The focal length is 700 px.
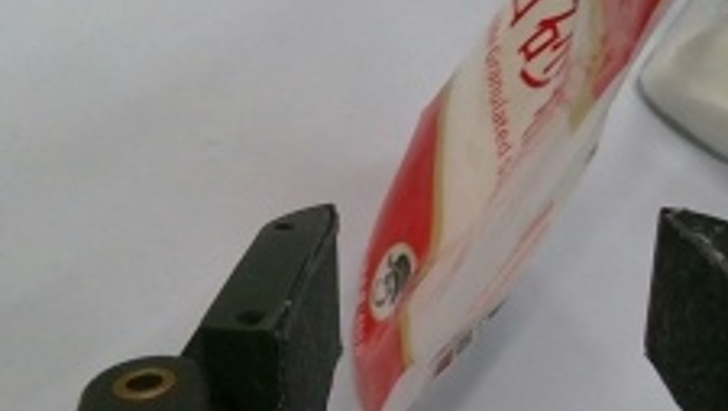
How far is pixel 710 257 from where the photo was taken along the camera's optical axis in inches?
3.34

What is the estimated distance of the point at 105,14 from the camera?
290mm

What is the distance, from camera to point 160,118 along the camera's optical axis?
0.866 feet

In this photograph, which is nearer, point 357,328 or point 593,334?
point 357,328

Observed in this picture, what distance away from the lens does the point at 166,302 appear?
0.724ft

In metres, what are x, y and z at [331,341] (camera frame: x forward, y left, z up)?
(0.103, 0.005, -0.020)

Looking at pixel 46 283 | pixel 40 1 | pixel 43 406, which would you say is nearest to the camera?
pixel 43 406

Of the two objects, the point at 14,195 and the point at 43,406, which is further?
the point at 14,195

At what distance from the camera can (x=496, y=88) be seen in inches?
6.90

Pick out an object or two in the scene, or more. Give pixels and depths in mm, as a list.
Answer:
- red-and-white pouch (503,140): 166 mm

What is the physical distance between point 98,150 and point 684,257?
0.21 metres

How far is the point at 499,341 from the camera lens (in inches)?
9.27

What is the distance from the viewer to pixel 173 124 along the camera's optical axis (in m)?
0.26

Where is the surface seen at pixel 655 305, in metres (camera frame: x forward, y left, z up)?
(0.103, -0.044, -0.015)

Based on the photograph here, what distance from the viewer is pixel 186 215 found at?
0.792 feet

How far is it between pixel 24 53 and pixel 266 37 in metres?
0.09

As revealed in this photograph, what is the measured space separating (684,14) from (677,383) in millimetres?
263

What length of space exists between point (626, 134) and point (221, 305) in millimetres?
273
